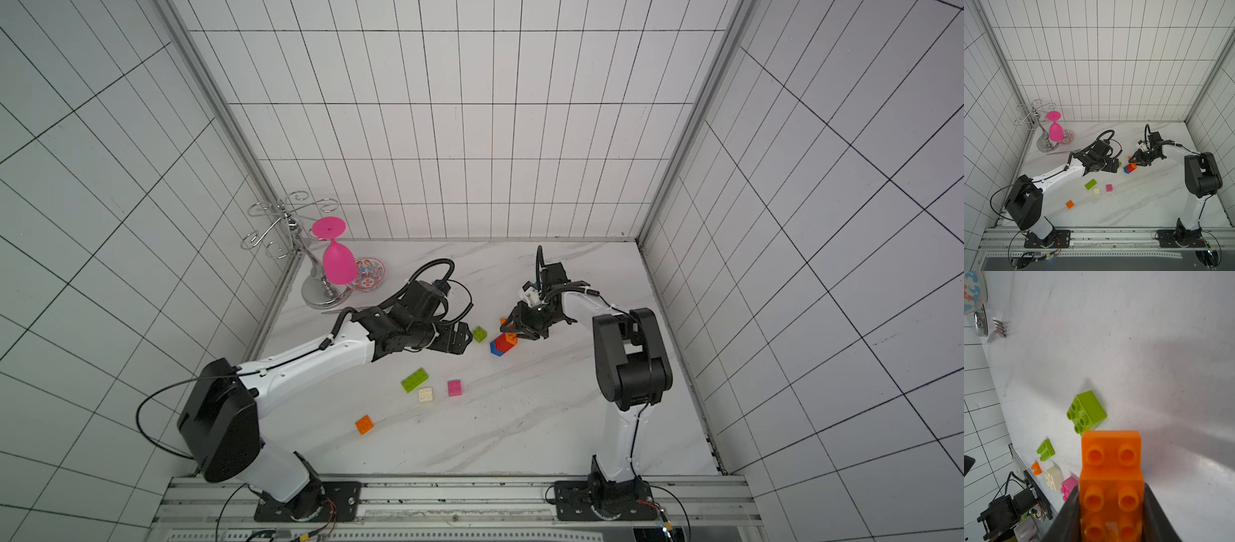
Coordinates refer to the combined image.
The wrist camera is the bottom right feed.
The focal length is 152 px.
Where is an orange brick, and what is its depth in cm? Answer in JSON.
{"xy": [1112, 458], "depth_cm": 8.4}
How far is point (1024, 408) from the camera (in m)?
0.35
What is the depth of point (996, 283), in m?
0.27
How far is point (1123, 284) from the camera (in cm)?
10.4
